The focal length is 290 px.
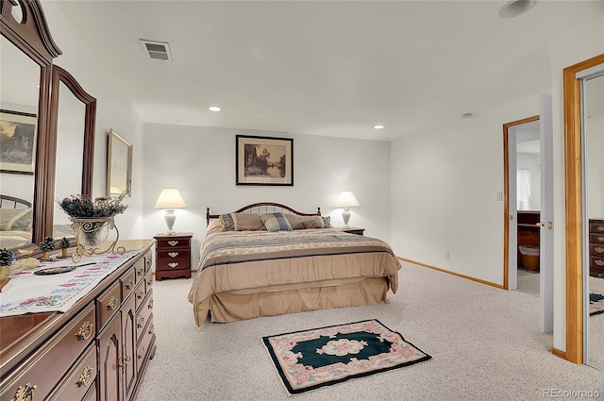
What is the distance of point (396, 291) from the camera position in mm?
3381

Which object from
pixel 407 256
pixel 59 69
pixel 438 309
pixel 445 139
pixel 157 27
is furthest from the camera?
pixel 407 256

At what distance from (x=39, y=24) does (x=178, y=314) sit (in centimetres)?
258

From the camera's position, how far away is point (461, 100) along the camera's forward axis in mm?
3623

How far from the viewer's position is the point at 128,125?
365cm

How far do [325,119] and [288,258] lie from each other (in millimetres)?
2497

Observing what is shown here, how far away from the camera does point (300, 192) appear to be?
17.7 ft

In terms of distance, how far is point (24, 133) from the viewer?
138cm

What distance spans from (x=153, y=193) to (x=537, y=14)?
16.3 feet

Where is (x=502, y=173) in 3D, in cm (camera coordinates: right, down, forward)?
(270, -37, 385)

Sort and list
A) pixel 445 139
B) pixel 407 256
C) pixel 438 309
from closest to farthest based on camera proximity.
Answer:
pixel 438 309
pixel 445 139
pixel 407 256

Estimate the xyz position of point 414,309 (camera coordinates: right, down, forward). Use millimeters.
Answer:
(1213, 1167, 3078)

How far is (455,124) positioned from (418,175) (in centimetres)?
111

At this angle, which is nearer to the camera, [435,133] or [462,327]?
[462,327]

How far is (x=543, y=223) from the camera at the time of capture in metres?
2.54

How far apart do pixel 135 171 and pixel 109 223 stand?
9.30 ft

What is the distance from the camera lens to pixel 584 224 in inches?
80.7

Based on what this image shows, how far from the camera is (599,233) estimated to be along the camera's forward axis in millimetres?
2027

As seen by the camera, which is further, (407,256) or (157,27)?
(407,256)

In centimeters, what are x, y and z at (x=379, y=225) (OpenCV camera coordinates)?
(163, 53, 598)

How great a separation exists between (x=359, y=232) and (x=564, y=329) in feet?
10.3

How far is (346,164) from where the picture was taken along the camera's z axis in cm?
574

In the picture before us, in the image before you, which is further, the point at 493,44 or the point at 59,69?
the point at 493,44
